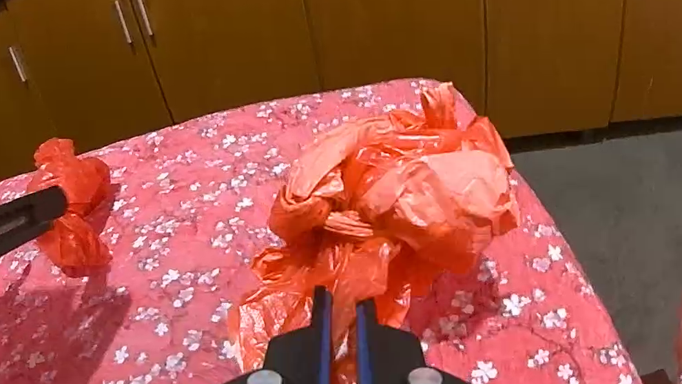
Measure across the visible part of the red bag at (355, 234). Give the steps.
Physical span ≈ 5.7 cm
Edges: (290, 172), (418, 295)
Apparent span = sqrt((418 - 290)^2 + (295 - 172)^2) = 178 px
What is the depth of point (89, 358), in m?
0.19
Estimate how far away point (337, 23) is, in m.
0.84
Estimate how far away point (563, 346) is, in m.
0.15
